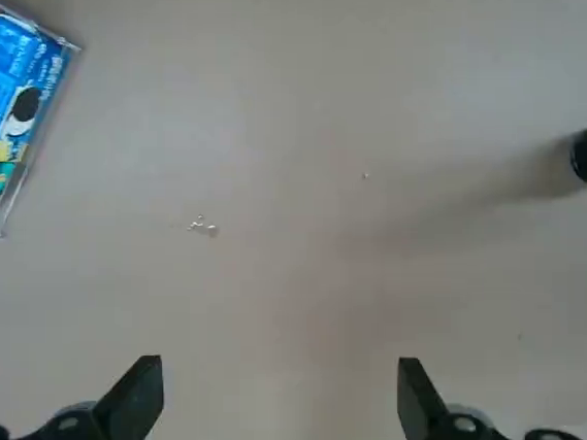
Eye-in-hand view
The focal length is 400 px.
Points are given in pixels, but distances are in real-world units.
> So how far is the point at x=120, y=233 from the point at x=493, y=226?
22.6 inches
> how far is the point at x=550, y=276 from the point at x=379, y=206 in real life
11.9 inches
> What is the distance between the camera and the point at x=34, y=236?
24.3 inches
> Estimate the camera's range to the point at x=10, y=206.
24.0 inches
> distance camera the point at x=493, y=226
24.0 inches
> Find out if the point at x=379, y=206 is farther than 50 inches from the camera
no
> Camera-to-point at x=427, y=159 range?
23.4 inches
